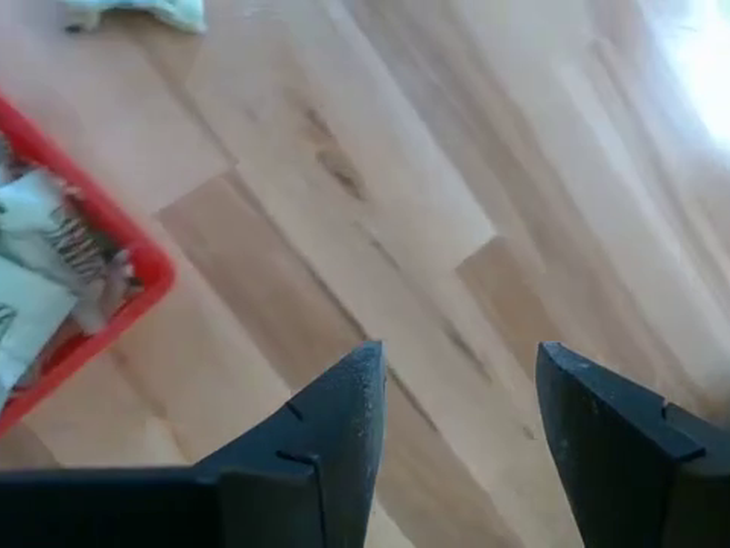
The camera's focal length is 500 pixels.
The in-plane displacement between the gripper axis and the red basket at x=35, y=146 amounts to 134 mm to the left and 39 mm up.
Moving straight along its axis, the tool tip reaches the level of the red basket after 65 mm.
